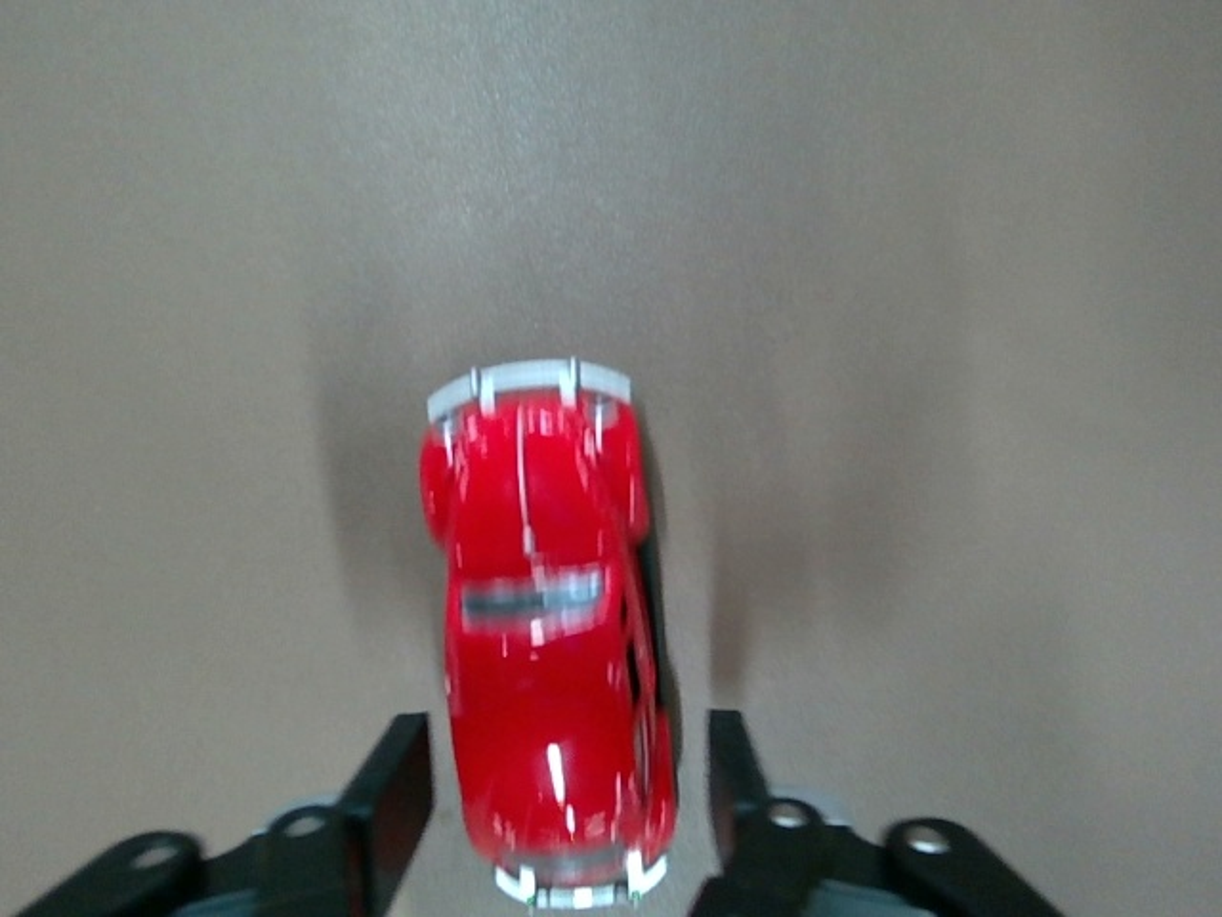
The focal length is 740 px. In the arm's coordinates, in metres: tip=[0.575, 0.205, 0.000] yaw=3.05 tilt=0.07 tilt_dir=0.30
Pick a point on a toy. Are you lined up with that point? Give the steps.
Toy: at (531, 476)
Going straight down, the gripper lands at: (570, 746)
Error right in the image ≈ -0.004 m
Error up in the image ≈ 0.063 m
Image right, in the arm's axes = (cos(yaw), sin(yaw)) = (cos(3.05), sin(3.05)) = (-0.996, 0.091)
Image up, in the arm's axes = (-sin(yaw), cos(yaw)) = (-0.091, -0.996)
Move = error right × image right + error up × image up = -0.004 × (-0.996, 0.091) + 0.063 × (-0.091, -0.996) = (-0.002, -0.063) m
Goal = tip + move = (0.575, 0.205) + (-0.002, -0.063) = (0.573, 0.142) m
Distance to move = √((-0.002)² + (-0.063)²) = 0.063 m
Lined up (within 0.02 m)? 0.063 ≥ 0.02, so no
